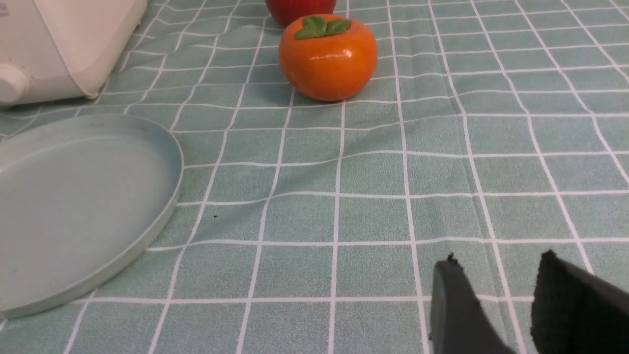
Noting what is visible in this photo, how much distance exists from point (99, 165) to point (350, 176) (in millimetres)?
201

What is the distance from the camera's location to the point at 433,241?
0.276m

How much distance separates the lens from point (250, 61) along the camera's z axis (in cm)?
46.9

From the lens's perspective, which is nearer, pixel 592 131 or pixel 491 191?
pixel 491 191

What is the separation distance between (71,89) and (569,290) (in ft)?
1.431

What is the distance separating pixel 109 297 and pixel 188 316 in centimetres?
5.4

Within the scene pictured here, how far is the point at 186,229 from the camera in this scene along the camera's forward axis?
0.304m

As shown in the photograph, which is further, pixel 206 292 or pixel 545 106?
pixel 545 106

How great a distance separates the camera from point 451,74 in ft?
1.367

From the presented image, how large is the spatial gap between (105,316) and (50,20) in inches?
10.01

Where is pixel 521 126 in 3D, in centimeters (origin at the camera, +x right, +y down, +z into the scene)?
(15.4, -4.6, 34.9)

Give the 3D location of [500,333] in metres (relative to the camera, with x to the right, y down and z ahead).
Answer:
(0.090, 0.076, 0.229)

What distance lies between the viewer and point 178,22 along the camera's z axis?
0.562 metres

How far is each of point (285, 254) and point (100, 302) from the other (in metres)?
0.112

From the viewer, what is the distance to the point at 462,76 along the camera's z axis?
411 mm

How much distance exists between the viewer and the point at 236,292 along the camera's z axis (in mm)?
263

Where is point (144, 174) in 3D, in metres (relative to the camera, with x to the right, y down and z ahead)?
(-0.138, -0.008, 0.344)

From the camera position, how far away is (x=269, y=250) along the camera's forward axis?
0.282 meters

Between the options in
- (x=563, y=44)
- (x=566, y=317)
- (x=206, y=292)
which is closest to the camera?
(x=566, y=317)

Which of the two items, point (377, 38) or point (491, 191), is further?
point (377, 38)

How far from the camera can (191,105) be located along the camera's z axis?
1.361ft

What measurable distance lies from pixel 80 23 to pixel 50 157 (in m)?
0.121

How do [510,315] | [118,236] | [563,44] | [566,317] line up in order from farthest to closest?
1. [563,44]
2. [118,236]
3. [510,315]
4. [566,317]
